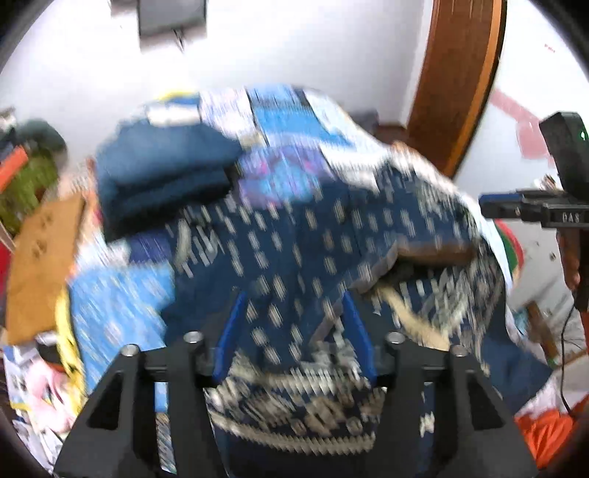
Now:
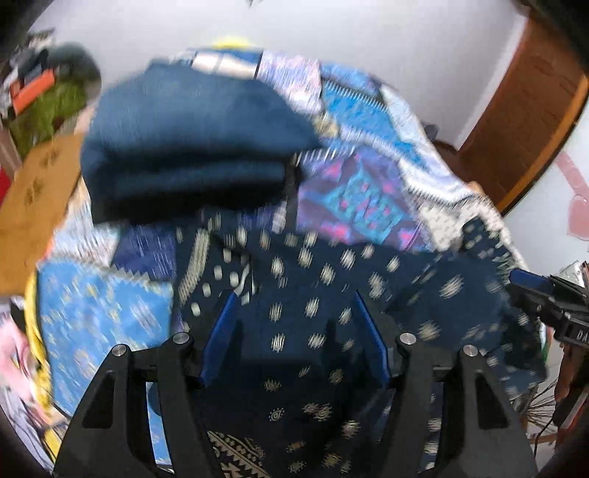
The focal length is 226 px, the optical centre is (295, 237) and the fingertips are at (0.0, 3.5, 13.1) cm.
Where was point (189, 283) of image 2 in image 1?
[182, 258]
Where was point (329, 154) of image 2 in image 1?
[259, 156]
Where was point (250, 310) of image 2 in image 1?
[221, 260]
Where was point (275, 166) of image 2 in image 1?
[220, 172]
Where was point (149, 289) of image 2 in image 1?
[155, 270]
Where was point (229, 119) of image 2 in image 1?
[185, 151]
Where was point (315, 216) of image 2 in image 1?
[255, 196]
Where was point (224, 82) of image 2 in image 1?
[175, 128]
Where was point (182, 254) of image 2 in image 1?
[173, 240]
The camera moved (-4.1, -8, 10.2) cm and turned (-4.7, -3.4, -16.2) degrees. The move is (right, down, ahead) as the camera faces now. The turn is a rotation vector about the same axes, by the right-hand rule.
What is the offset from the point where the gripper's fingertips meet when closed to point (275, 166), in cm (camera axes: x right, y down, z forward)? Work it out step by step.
Match in image 1: (220, 172)
Lens distortion: too large to triangulate
Depth ≈ 20.3 cm
Right of the camera ≈ -1.8 cm
Down from the camera ≈ -6.6 cm
Offset = (right, down, depth) - fingertips = (-1.8, -6.6, 20.3) - (0.0, 3.5, 13.1) = (-1.8, -10.1, 7.2) cm
Is that point where the fingertips would close? no
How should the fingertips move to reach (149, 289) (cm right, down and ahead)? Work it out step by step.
Match in image 1: (155, 270)
Lens distortion: too large to triangulate
Depth ≈ 18.1 cm
Right of the camera ≈ -14.0 cm
Down from the camera ≈ 5.0 cm
Offset = (right, down, depth) - fingertips = (-14.0, 5.0, 18.1) - (0.0, 3.5, 13.1) = (-14.0, 1.5, 5.0) cm
Is that point where the fingertips would close? no
